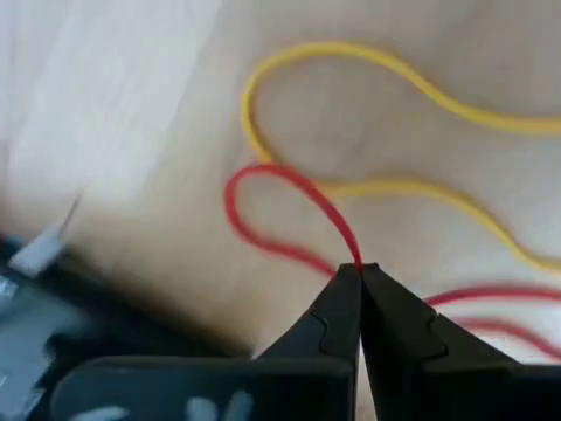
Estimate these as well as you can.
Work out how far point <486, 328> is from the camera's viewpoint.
0.126 meters

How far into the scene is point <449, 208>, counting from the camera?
0.103 meters

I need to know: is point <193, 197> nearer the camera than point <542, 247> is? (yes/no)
no

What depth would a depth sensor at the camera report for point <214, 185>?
0.122 meters

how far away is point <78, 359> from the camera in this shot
0.158 meters

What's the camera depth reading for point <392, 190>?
0.105 meters

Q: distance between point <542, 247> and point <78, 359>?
0.173 meters

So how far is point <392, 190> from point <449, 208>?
0.017 meters

